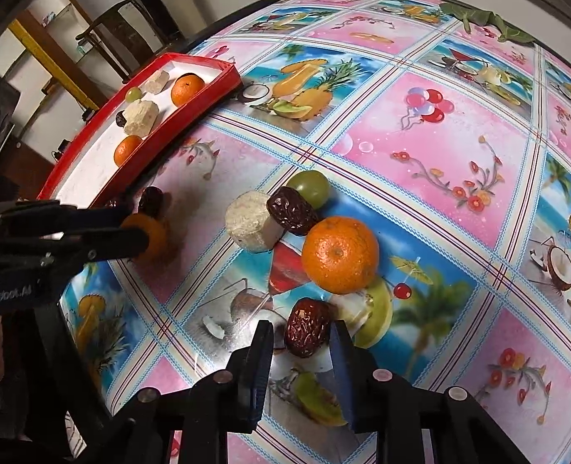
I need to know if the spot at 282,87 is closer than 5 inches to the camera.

No

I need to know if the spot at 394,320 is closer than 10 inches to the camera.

Yes

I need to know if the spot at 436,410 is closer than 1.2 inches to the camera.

No

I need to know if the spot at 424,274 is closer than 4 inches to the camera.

No

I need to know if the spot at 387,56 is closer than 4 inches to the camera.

No

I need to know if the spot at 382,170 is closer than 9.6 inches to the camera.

Yes

